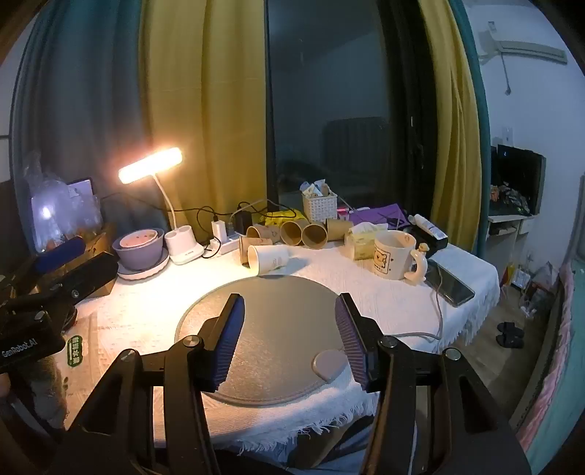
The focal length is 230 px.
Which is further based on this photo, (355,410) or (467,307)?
(467,307)

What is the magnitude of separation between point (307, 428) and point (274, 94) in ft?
3.16

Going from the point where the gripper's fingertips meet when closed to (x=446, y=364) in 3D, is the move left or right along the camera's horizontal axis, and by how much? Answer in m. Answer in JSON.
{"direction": "right", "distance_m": 0.056}

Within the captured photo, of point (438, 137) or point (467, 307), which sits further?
point (438, 137)

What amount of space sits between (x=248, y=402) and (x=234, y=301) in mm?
220

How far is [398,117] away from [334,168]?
0.53 m

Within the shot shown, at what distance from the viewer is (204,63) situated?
1.547ft

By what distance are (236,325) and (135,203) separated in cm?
66.2

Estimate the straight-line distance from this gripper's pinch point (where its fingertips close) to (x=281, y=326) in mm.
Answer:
262

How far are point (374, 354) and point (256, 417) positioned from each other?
0.779 feet

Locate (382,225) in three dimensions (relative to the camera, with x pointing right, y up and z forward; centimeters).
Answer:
(25.4, 3.7, 57.8)

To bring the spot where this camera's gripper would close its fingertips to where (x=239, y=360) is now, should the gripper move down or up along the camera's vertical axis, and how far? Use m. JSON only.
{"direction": "down", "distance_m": 0.146}

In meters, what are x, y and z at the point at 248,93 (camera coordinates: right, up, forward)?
(-0.114, 0.406, 0.527)

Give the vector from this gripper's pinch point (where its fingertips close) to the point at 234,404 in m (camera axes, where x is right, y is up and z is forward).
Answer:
(-0.072, -0.179, 0.098)

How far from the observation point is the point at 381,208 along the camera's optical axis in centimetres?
75.5

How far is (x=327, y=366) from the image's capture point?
273 millimetres

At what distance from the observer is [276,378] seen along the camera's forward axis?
26.7 centimetres

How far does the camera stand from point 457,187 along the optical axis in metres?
0.89

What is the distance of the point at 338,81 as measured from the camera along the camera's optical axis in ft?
2.76

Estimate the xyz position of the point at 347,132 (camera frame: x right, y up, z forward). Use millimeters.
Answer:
(278, 504, 962)

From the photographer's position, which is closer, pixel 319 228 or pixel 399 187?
pixel 319 228

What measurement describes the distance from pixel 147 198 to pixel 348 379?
0.66 metres

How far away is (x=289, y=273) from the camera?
0.52 meters

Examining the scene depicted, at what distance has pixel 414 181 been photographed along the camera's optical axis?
3.498ft

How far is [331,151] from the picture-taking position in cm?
95.1

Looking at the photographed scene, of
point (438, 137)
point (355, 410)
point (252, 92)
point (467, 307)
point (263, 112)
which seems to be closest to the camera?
point (355, 410)

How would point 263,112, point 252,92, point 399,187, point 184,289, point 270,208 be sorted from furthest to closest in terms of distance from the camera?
point 399,187 > point 270,208 > point 263,112 > point 252,92 > point 184,289
